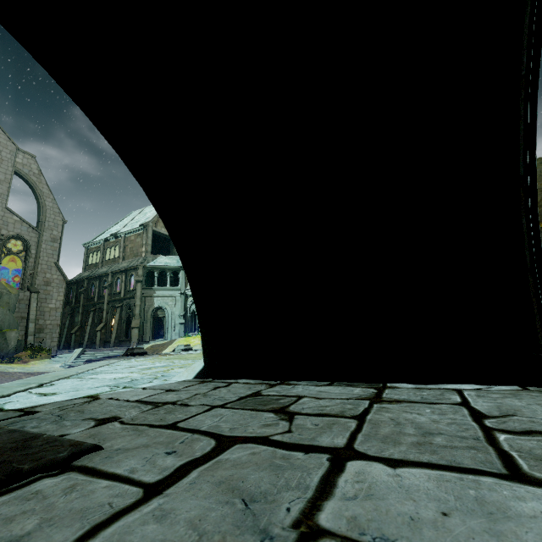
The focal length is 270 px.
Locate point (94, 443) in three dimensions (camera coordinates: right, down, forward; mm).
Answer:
(-979, 955, 1502)

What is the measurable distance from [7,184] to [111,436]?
117ft

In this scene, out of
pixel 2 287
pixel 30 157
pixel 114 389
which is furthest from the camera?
pixel 30 157

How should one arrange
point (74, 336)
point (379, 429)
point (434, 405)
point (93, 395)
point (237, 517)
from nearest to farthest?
point (237, 517) < point (379, 429) < point (434, 405) < point (93, 395) < point (74, 336)

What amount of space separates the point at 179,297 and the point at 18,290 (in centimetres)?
1439

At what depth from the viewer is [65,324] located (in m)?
35.0

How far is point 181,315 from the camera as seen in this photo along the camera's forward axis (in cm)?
3083

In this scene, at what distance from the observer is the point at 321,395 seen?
243 centimetres

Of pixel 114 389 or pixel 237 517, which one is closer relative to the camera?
pixel 237 517

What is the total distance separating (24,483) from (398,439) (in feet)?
5.44

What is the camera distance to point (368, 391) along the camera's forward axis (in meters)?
2.46

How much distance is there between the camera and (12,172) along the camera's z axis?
26.3m

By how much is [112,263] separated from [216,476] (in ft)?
133

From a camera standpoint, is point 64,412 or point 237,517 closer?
point 237,517

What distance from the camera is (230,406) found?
7.17ft

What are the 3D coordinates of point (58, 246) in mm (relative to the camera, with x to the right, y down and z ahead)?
(-22657, -2568, 28828)

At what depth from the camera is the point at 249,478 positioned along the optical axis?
1.02 m

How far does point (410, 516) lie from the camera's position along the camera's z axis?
783 mm

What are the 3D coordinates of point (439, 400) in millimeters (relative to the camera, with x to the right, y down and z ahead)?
(1264, 971, 2037)

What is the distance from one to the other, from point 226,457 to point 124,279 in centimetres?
3511

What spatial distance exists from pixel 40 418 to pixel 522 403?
3526 mm

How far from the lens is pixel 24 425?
6.35ft
